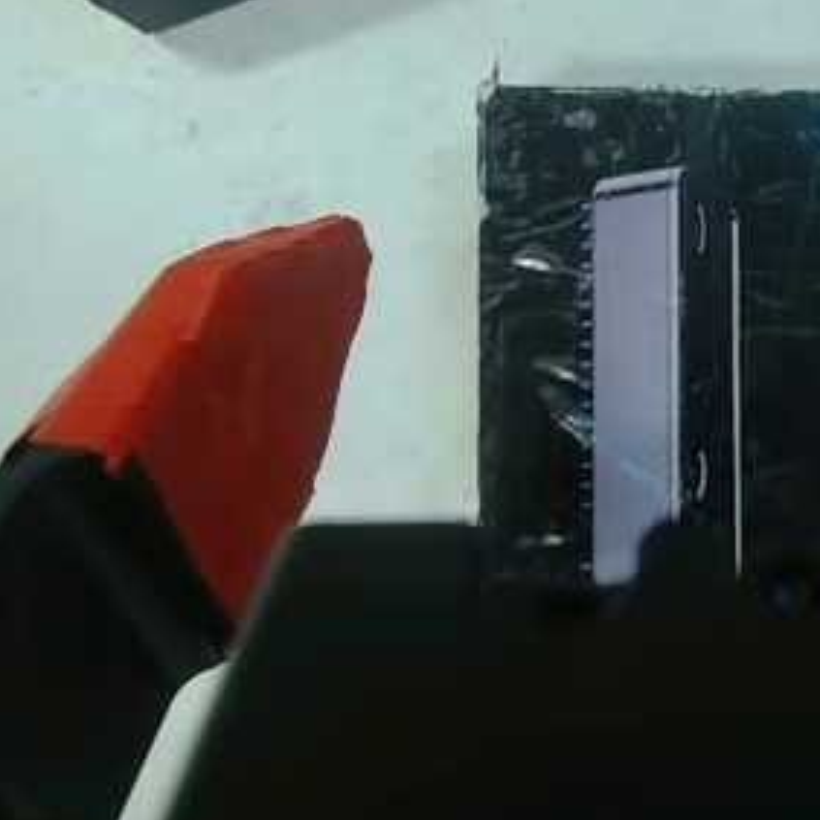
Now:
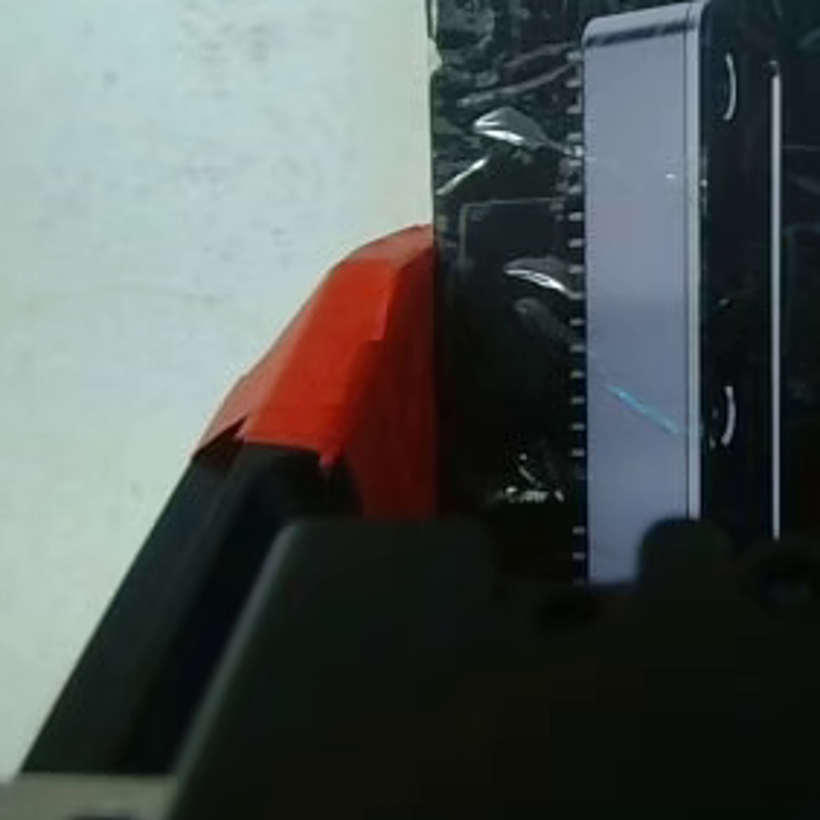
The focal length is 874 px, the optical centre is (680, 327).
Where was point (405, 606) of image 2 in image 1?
on the gripper
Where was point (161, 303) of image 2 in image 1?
hidden
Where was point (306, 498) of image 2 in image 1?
on the gripper
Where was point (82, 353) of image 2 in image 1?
hidden
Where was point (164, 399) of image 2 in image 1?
hidden
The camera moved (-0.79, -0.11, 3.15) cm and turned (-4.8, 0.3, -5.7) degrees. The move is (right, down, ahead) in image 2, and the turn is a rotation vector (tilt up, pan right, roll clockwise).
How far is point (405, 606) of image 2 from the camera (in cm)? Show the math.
Match in image 1: it moves with the camera, so can't triangulate
Depth by eye ~ 5.5 cm
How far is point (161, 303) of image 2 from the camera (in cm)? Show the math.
Match in image 1: hidden, so can't triangulate
Depth by eye ~ 12.7 cm
